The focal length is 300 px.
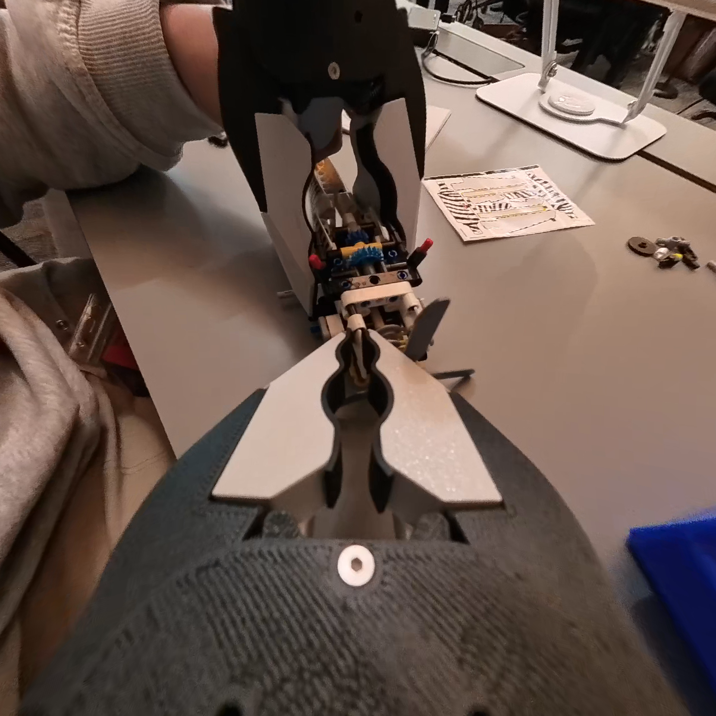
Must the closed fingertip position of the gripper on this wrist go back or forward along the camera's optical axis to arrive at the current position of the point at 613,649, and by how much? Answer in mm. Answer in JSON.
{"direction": "back", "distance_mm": 108}

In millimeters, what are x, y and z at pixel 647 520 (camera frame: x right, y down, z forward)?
(155, 87, 161)

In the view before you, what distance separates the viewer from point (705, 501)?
6.59 inches

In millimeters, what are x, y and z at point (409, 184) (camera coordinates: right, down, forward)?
(30, -101, 175)

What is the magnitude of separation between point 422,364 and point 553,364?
9.4 centimetres

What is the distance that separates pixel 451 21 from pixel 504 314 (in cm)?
74.0

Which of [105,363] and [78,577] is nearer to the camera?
[78,577]

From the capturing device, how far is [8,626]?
17.7 centimetres

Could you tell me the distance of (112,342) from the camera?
30.0cm

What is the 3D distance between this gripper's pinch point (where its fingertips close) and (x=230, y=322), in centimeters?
10.7

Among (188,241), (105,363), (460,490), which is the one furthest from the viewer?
(105,363)

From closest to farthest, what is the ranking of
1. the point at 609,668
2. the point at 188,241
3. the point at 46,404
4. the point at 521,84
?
the point at 609,668 → the point at 46,404 → the point at 188,241 → the point at 521,84

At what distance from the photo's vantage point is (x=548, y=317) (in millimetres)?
230

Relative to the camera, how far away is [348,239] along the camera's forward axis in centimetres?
17.6

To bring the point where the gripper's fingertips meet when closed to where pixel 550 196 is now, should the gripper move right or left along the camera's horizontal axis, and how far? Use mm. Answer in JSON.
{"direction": "right", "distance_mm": 203}

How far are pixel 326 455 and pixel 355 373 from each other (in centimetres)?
8.7

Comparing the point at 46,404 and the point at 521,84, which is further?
the point at 521,84

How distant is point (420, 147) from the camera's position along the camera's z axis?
169mm

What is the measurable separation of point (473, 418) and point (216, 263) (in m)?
0.23

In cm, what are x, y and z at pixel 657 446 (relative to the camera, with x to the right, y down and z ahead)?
(18.2, 5.4, 18.3)

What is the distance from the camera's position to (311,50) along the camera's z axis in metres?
0.13

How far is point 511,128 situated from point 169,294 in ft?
1.49

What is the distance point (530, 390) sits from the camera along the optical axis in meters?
0.20

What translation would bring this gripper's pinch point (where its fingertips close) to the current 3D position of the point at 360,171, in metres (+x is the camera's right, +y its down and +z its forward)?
(0.002, -0.107, 0.042)

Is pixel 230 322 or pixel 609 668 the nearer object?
pixel 609 668

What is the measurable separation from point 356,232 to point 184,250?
0.16m

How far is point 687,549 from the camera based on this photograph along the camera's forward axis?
0.11 metres
